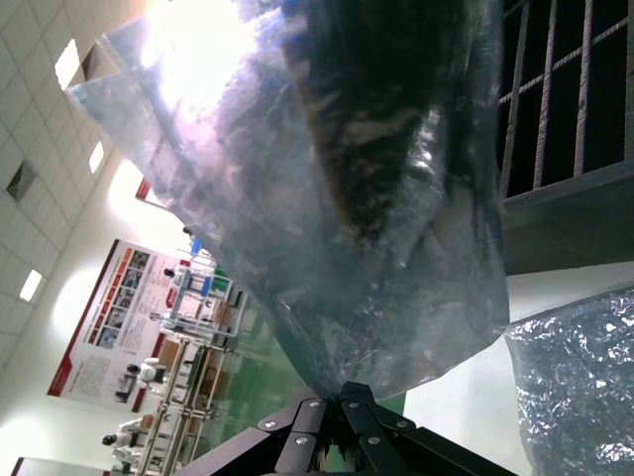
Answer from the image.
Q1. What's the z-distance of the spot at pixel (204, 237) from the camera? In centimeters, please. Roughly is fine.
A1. 13 centimeters

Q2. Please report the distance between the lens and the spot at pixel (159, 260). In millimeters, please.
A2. 6578 millimeters

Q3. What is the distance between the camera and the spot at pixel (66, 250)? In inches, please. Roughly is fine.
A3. 248 inches

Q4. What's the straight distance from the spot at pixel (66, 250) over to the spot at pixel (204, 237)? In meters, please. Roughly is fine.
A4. 7.35 meters

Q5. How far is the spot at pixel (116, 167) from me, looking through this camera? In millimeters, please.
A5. 6851 millimeters

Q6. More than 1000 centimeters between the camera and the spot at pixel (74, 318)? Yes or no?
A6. No

